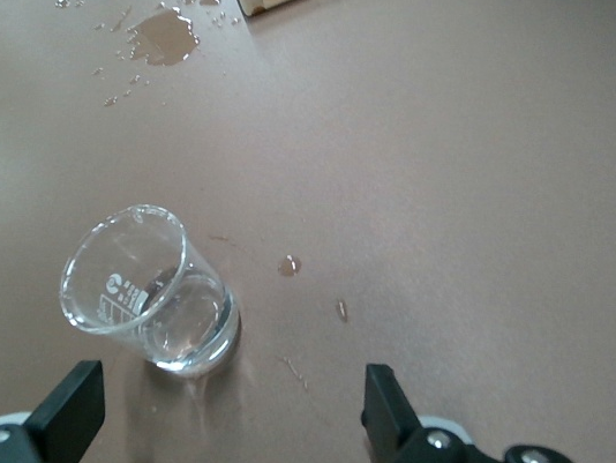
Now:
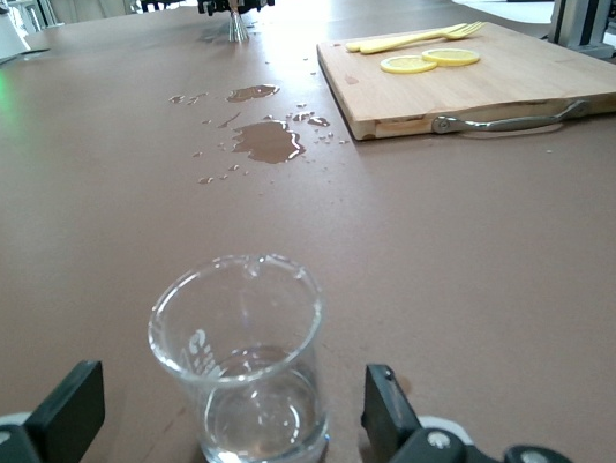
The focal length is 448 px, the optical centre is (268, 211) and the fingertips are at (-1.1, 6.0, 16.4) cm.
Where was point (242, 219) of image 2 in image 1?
[152, 138]
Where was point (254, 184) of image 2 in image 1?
[156, 94]
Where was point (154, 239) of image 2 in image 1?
[75, 179]
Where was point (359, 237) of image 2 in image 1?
[258, 134]
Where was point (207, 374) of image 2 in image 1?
[133, 304]
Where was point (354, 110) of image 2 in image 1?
out of view
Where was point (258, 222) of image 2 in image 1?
[166, 137]
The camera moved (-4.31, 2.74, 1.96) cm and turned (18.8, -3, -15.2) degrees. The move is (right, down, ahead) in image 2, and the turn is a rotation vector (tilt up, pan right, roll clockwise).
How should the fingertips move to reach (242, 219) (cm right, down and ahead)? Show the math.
Same point in image 1: (152, 138)
Lens distortion: small
With the camera's turn undone = (152, 138) rotated by (-18.8, 3, 15.2) degrees = (181, 260)
Shift in x = 181 − 242 = -61 px
Pixels from centre = 181 − 268 = -87 px
Depth = (focal length × move right − pixels from centre × move ahead) / shift = (448 × (-4.31) − (-87) × 1.96) / (-61) = (-1930.88 − (-170.52)) / (-61) = -1760.36 / (-61) = 28.9 cm
Right of the camera = (x − centre x) × depth / focal length = (242 − 268) × 28.9 / 448 = -1.7 cm
Down from the camera = (y − centre y) × depth / focal length = (219 − 211) × 28.9 / 448 = 0.5 cm
From the fingertips = (right, down, depth) − fingertips = (-1.7, 0.5, 28.9) − (-1.1, 6.0, 16.4) = (-0.6, -5.5, 12.5) cm
Is that point where the fingertips would close? no
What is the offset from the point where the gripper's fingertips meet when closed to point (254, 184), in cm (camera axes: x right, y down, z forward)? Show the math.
Same point in image 1: (156, 94)
Lens distortion: small
With the camera's turn undone = (156, 94) rotated by (-18.8, 3, 15.2) degrees = (198, 222)
Shift in x = 198 − 254 = -56 px
Pixels from centre = 198 − 268 = -70 px
Depth = (focal length × move right − pixels from centre × move ahead) / shift = (448 × (-4.31) − (-70) × 1.96) / (-56) = (-1930.88 − (-137.2)) / (-56) = -1793.68 / (-56) = 32.0 cm
Right of the camera = (x − centre x) × depth / focal length = (254 − 268) × 32.0 / 448 = -1.0 cm
Down from the camera = (y − centre y) × depth / focal length = (184 − 211) × 32.0 / 448 = -1.9 cm
From the fingertips = (right, down, depth) − fingertips = (-1.0, -1.9, 32.0) − (-1.1, 6.0, 16.4) = (0.1, -7.9, 15.6) cm
Is that point where the fingertips would close? no
